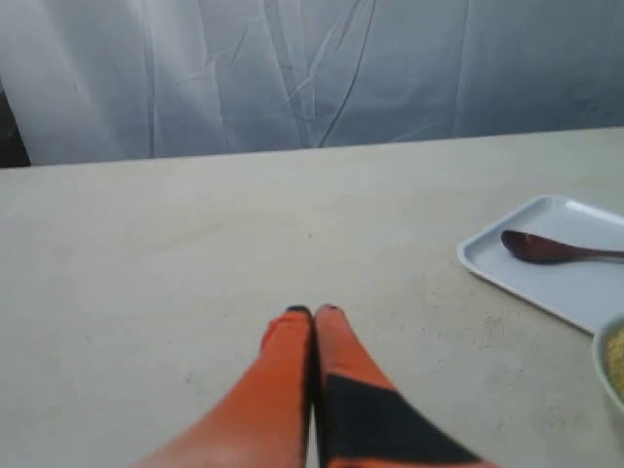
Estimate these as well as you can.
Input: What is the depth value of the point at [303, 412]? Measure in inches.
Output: about 2.9 inches
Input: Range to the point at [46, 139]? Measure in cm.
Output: about 78.3 centimeters
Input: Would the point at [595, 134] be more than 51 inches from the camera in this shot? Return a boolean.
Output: false
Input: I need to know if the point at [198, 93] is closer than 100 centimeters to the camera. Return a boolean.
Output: true
